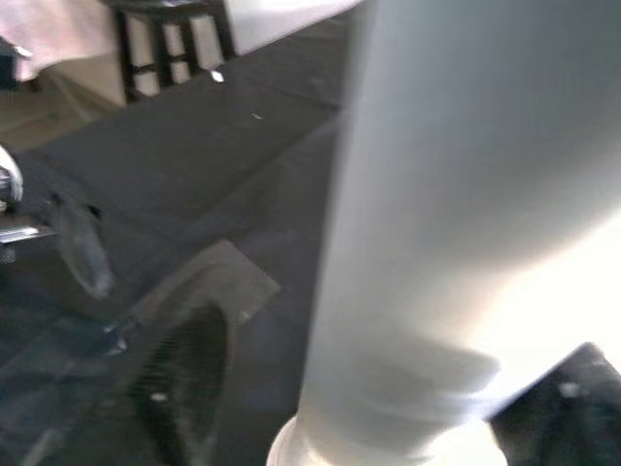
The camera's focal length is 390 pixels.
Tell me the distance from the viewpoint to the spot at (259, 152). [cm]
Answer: About 39.7 cm.
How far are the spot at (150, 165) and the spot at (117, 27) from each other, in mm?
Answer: About 621 mm.
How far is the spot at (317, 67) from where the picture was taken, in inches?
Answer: About 20.3 in.
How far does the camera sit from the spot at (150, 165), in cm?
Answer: About 37.4 cm.
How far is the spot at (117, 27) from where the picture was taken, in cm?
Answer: About 81.6 cm.
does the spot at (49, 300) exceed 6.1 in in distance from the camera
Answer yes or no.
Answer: Yes.
